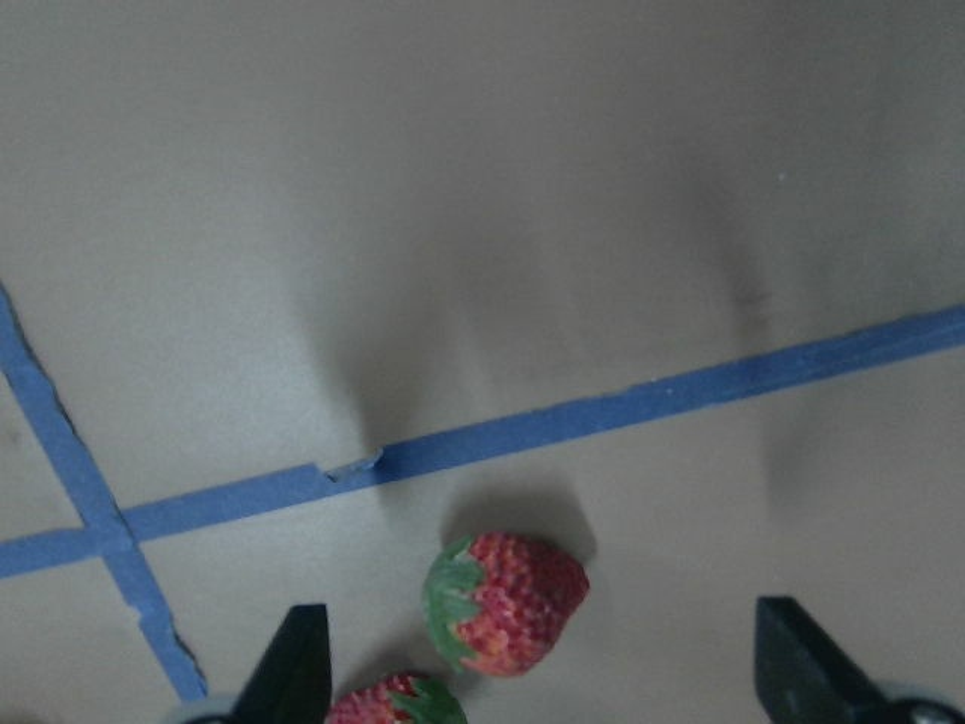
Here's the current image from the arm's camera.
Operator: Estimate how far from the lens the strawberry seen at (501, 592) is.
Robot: 14.9 cm
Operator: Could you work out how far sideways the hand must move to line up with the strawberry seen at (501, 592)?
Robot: left by 0.9 cm
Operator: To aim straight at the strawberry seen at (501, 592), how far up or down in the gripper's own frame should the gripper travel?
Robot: up by 1.1 cm
